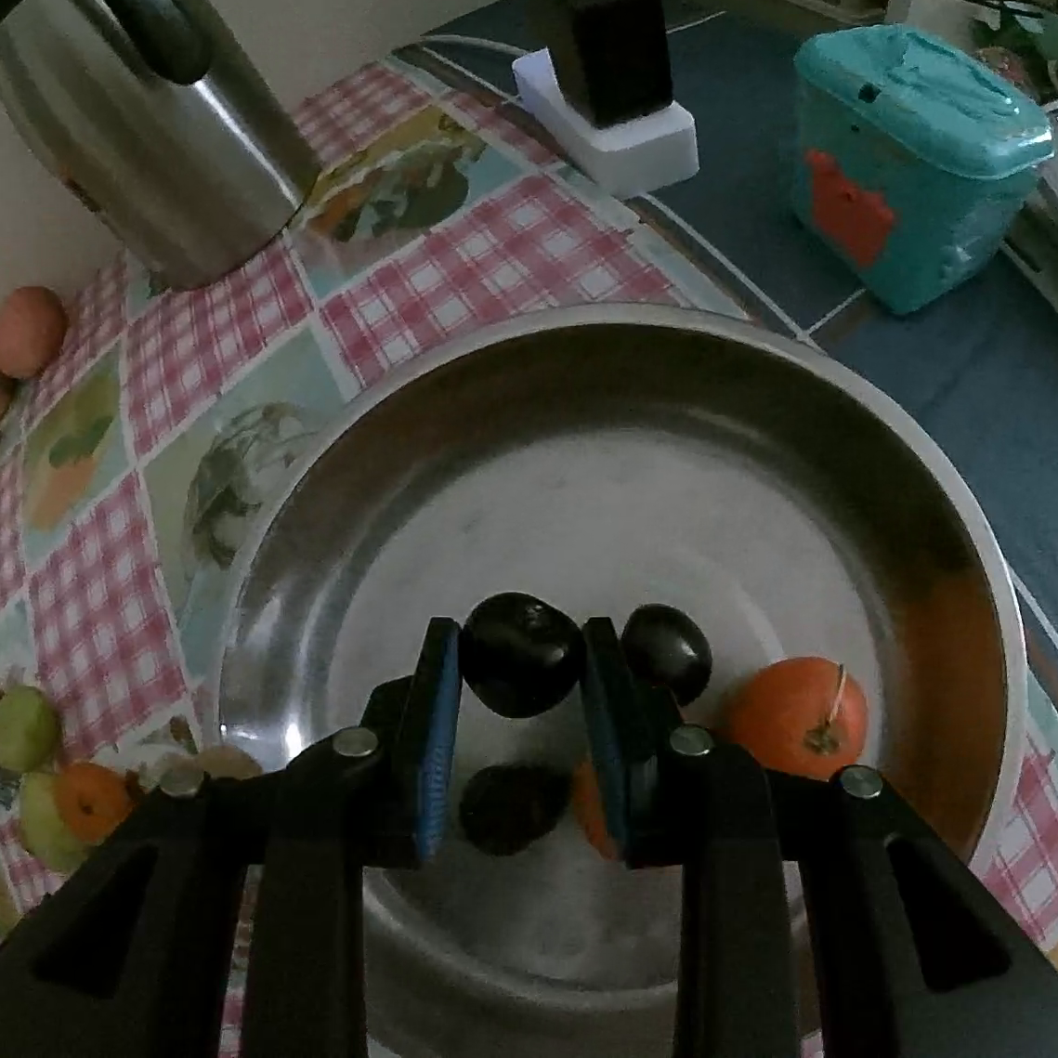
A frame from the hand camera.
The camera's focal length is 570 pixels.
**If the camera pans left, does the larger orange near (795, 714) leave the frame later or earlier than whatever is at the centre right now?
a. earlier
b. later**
a

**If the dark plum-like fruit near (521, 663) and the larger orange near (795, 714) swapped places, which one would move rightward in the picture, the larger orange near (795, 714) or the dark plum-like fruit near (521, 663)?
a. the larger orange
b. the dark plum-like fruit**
b

